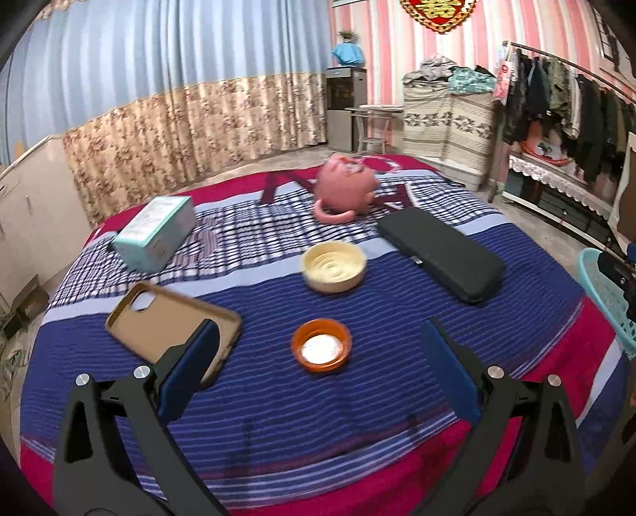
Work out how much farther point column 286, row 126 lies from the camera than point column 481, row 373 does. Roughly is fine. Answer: 240 cm
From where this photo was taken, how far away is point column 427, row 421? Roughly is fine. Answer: 12 cm
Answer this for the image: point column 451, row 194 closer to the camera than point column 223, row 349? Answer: no
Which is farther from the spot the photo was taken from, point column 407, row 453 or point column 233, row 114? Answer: point column 233, row 114
